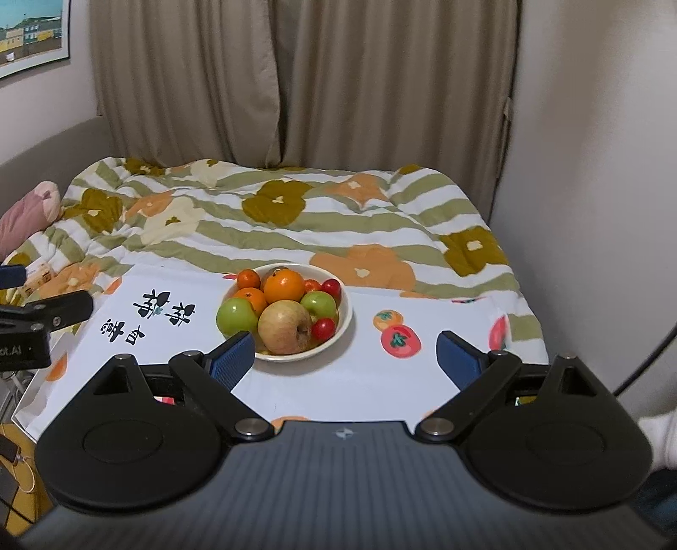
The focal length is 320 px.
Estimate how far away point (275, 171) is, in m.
1.277
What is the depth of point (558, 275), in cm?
84.5
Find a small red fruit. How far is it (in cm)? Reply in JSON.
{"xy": [323, 329], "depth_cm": 39.6}
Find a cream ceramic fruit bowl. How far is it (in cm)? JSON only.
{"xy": [344, 308], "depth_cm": 45.5}
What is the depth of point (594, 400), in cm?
5.2
